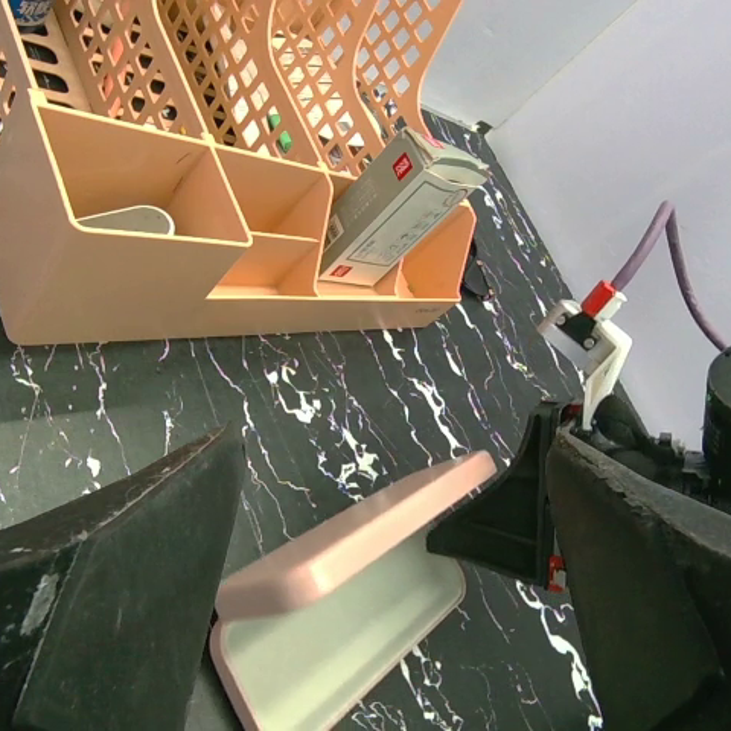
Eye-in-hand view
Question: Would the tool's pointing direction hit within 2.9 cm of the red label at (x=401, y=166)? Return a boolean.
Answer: false

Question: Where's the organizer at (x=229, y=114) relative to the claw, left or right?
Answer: left

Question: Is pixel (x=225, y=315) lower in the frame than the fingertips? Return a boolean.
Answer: false

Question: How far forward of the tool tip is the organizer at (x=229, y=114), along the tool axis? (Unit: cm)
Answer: 30.8 cm

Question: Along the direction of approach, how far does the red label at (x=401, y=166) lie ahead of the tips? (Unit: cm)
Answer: 23.2 cm

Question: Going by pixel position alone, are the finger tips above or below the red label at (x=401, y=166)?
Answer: below

